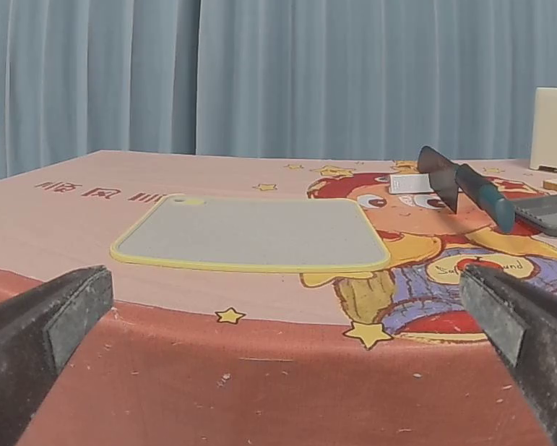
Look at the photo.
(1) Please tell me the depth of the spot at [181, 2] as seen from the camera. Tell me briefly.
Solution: Roughly 43.4 in.
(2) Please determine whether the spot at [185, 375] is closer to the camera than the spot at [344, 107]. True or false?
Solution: true
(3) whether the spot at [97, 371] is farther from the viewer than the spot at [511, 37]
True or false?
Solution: false
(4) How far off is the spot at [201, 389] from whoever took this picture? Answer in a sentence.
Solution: The camera is 9.9 in from the spot at [201, 389].
